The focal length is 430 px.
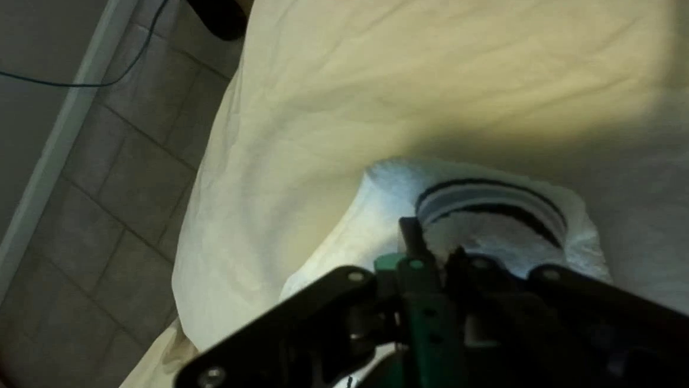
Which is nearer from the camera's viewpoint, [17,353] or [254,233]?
[254,233]

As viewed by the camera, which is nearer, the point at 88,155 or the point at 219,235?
the point at 219,235

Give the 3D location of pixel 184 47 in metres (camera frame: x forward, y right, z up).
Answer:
(1.382, -0.508, 0.467)

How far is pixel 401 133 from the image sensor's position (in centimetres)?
25.9

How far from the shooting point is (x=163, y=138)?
1.412 meters

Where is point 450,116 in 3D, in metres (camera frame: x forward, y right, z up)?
(0.250, 0.061, 0.045)

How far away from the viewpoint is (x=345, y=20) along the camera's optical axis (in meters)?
0.279

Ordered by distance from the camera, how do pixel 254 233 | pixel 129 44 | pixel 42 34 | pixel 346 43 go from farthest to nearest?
pixel 129 44
pixel 42 34
pixel 254 233
pixel 346 43

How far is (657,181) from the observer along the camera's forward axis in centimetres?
21.2

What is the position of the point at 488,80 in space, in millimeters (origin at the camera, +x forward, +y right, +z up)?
(245, 82, 64)

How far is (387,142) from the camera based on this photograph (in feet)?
0.857

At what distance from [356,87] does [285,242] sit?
11.0cm

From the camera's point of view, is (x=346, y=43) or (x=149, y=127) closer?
(x=346, y=43)

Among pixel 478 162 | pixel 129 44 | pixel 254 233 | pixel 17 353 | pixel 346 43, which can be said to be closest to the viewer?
pixel 478 162

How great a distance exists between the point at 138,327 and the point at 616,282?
152.7cm

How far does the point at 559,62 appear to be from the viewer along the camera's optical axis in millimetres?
235

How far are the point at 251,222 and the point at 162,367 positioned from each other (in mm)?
221

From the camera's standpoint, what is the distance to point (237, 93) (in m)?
0.316

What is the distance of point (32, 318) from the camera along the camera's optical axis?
1.615 meters

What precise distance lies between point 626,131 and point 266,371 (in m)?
0.218

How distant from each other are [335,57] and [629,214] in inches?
7.45

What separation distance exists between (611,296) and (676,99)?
16.1 centimetres

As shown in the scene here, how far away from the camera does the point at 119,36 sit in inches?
57.35
